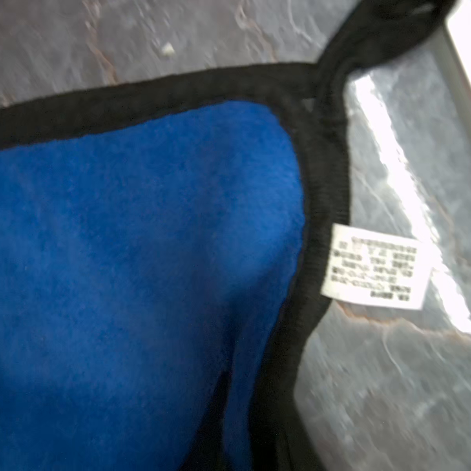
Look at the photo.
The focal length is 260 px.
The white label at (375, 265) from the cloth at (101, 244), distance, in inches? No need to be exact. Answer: roughly 4 in
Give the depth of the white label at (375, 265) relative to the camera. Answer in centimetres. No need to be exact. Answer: roughly 9 cm
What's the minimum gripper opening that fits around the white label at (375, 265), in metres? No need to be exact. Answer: roughly 0.03 m
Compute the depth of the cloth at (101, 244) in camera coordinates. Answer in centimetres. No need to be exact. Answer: roughly 10 cm
